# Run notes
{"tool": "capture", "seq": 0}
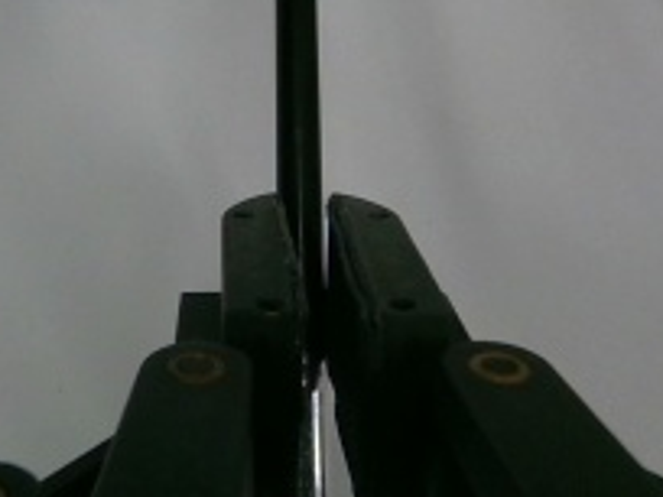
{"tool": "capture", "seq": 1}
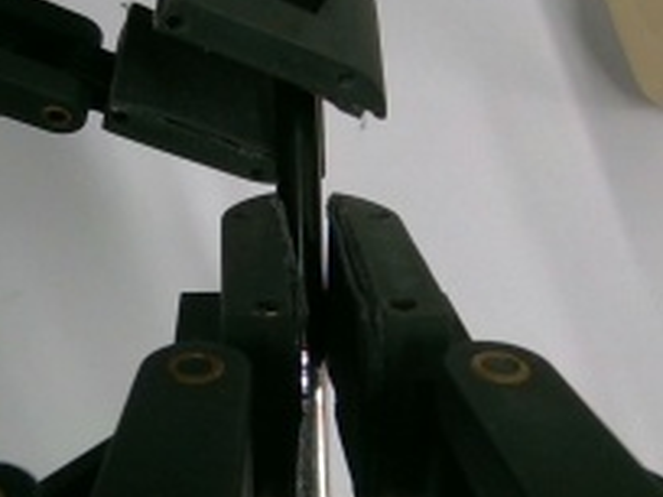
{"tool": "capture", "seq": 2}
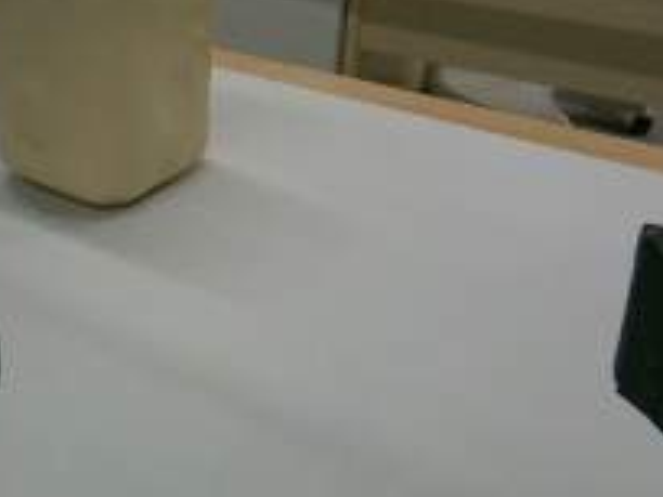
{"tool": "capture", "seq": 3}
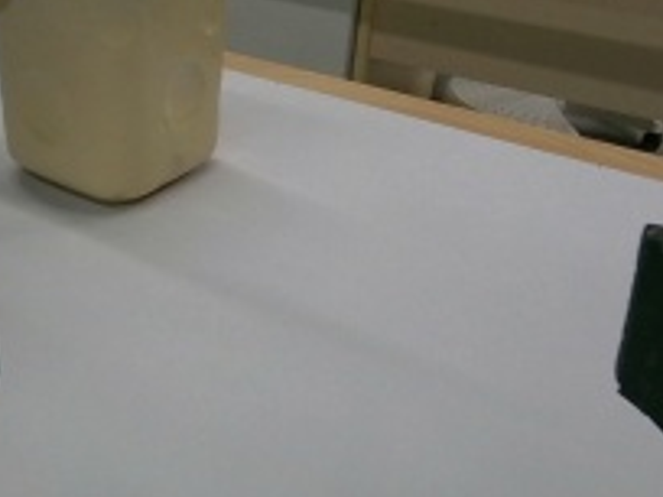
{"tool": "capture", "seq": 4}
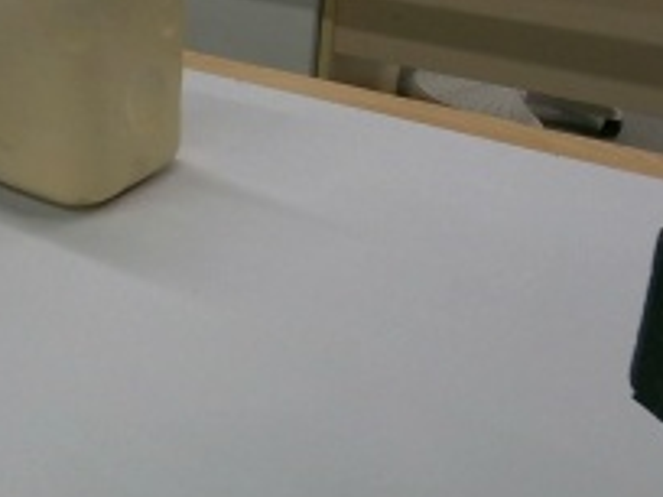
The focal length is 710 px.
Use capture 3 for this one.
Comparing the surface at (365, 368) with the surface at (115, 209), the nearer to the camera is the surface at (365, 368).
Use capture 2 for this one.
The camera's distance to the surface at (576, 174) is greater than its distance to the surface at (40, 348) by 0.15 m.
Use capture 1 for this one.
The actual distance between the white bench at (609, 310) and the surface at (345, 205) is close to 0.19 m.
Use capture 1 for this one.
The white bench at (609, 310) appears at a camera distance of 0.27 m.
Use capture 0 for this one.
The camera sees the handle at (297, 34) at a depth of 0.10 m.
